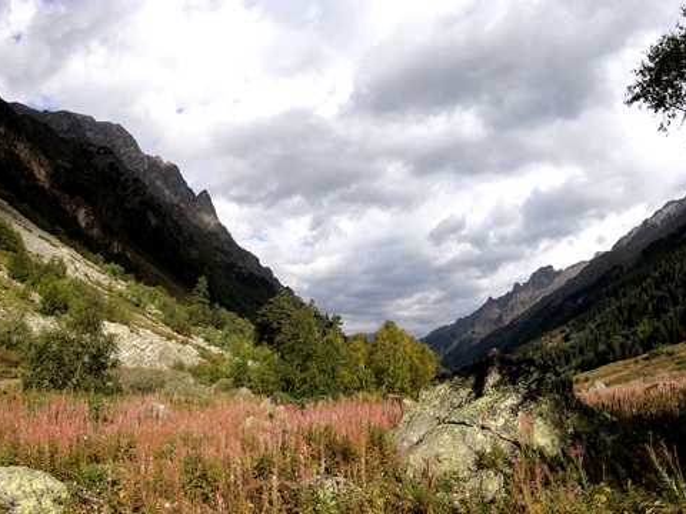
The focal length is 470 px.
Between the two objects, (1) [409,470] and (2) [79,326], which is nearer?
(1) [409,470]

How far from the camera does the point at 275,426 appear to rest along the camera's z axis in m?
7.92

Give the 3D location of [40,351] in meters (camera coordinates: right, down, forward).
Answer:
(-11.04, 3.50, 18.39)

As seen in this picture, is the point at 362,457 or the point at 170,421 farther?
the point at 170,421

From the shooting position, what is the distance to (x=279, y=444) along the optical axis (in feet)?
22.6

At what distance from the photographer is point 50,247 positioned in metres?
61.0

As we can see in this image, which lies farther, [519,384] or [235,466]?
[519,384]

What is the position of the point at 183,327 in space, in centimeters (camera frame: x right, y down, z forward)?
(-1873, 842, 5795)

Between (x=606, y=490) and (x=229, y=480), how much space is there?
427cm

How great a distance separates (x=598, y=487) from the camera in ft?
15.9

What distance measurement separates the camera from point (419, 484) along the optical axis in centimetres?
532

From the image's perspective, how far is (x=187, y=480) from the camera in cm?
612

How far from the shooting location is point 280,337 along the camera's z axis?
23.2 m

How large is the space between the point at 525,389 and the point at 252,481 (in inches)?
173

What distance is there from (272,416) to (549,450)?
565 cm

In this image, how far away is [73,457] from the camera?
7.14 meters

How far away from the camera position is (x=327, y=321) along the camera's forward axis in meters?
77.4

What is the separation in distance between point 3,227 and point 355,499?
56.4 m

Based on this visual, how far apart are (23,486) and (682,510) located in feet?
23.6

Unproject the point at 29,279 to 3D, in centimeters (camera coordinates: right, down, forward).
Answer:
(-2634, 189, 4235)

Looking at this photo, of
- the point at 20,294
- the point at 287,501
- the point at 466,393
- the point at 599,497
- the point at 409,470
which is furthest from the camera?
the point at 20,294

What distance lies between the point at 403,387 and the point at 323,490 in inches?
876

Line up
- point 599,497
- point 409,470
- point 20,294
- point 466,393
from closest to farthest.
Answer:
point 599,497 → point 409,470 → point 466,393 → point 20,294
